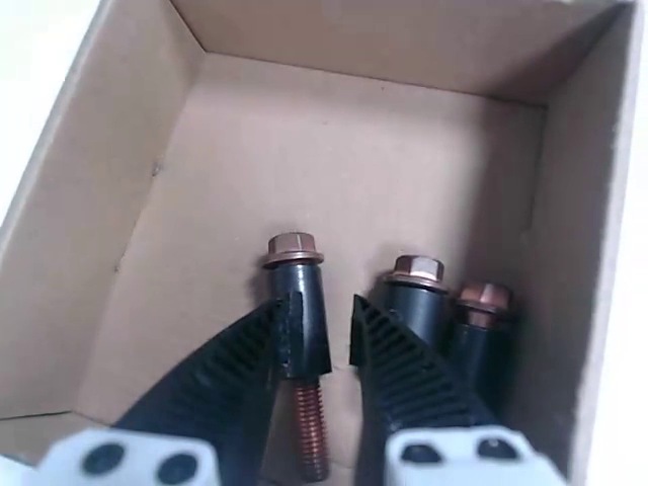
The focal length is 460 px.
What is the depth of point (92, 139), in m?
0.151
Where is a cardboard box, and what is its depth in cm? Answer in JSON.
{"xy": [456, 132], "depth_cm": 16.9}
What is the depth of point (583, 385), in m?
0.099
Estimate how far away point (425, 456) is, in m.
0.076
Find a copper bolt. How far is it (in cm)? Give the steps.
Position in the image: (487, 301)
Edges: (458, 298), (507, 310)
Span in pixels = sqrt((507 - 458)^2 + (310 - 298)^2) = 50 px
Real span: about 1.4 cm
Depth = focal length * real span / span in pixels = 460 * 1.4 / 50 = 12.9 cm
